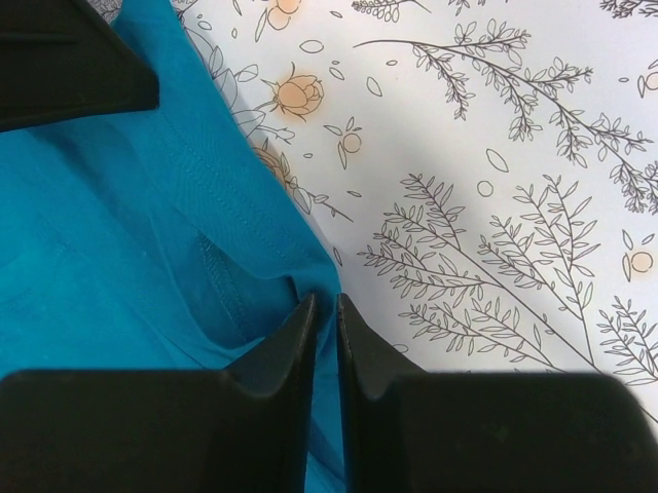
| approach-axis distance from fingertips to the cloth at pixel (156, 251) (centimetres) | 3.0 |
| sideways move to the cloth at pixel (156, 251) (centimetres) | left: 7.3 |
